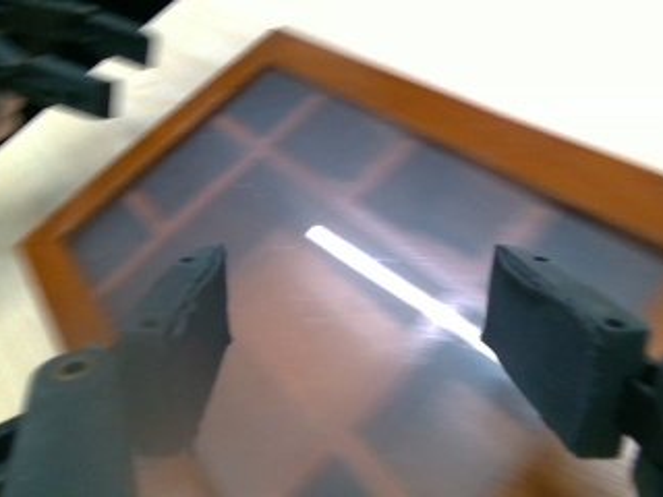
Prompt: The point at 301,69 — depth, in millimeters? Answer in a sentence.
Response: The camera is separated from the point at 301,69 by 330 mm.

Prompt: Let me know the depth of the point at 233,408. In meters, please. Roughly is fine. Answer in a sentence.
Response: The camera sees the point at 233,408 at a depth of 0.21 m.

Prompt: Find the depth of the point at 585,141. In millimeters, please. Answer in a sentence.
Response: From the lens, the point at 585,141 is about 230 mm away.

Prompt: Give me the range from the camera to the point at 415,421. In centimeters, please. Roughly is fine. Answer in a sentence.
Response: Along the camera's viewing axis, the point at 415,421 is 18 cm out.

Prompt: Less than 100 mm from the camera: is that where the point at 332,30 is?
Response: no

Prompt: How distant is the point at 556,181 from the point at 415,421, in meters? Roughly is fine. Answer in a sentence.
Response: The actual distance between the point at 415,421 and the point at 556,181 is close to 0.13 m.

